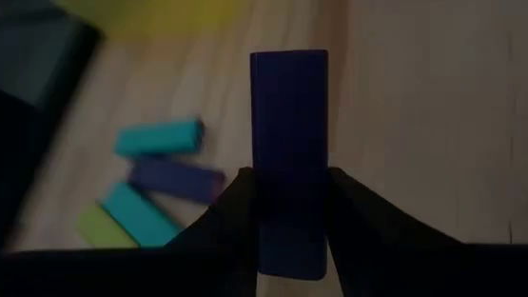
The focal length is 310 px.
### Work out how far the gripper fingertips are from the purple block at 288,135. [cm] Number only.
2

